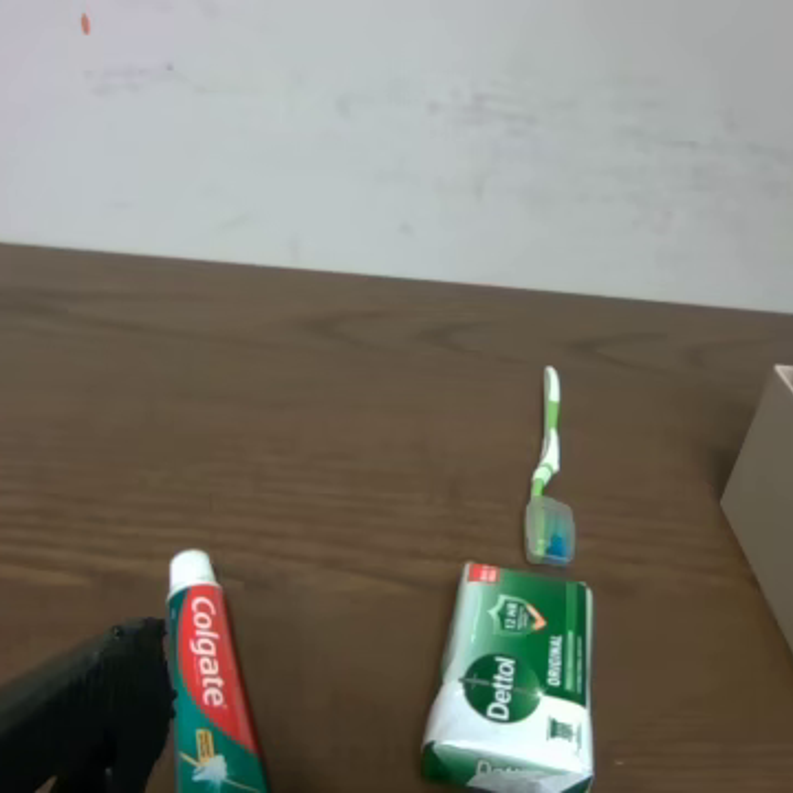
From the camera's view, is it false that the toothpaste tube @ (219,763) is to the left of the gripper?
no
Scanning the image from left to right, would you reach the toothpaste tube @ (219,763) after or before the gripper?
before
